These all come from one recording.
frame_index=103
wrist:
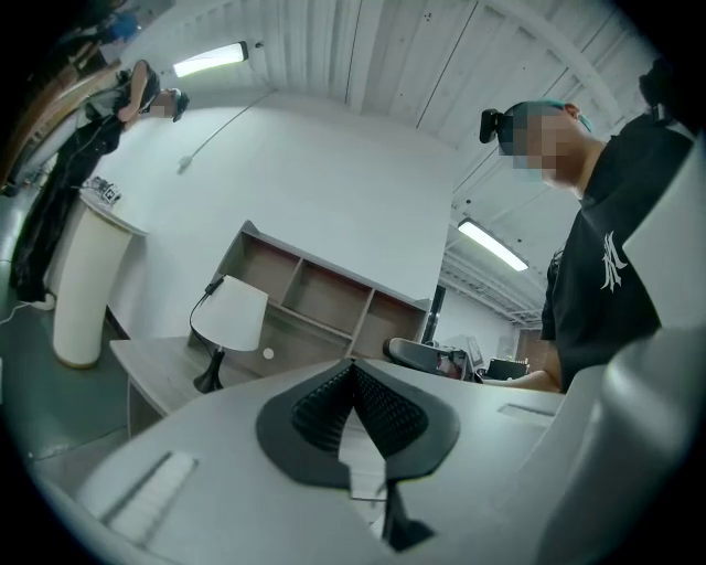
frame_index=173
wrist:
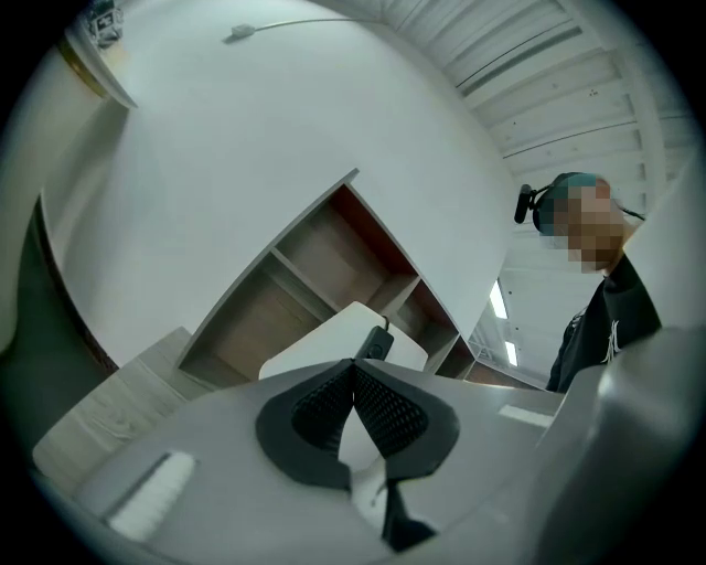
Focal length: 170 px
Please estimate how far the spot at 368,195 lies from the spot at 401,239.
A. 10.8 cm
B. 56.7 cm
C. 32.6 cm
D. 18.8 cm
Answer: D.
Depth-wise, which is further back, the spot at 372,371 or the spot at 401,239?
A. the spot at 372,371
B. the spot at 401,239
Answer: B.
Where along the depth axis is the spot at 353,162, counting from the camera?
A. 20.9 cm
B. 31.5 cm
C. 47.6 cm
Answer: C.
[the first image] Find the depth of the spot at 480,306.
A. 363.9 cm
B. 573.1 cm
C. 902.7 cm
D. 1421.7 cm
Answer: A.
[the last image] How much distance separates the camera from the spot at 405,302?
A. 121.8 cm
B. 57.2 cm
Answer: B.
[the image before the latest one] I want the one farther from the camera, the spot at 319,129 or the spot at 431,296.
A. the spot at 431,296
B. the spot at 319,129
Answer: B.
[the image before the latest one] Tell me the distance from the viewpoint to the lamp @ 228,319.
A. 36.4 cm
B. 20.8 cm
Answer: A.
